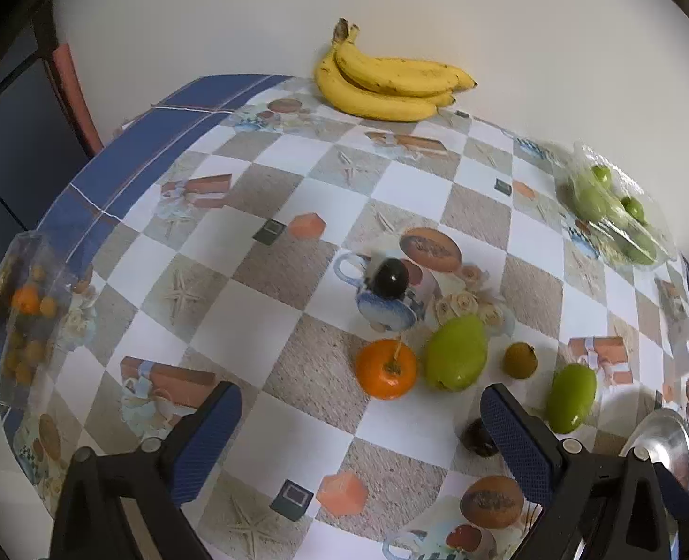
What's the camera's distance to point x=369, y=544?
11.9 cm
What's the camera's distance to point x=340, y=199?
24.9 cm
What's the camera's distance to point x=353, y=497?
13.7 cm
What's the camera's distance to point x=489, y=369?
17.7 cm
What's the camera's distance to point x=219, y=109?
35.4 cm
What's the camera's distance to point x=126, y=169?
29.7 cm
